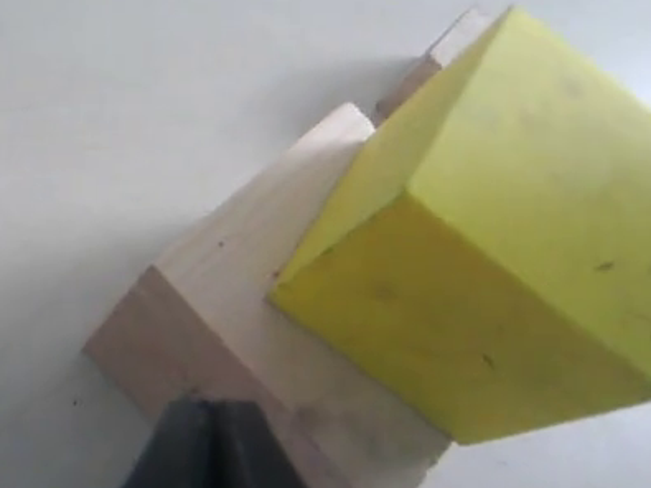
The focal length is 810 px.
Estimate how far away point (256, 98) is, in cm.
31.3
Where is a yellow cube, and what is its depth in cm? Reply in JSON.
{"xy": [505, 256], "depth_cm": 14.0}
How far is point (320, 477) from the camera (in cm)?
19.2
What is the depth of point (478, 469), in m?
0.287
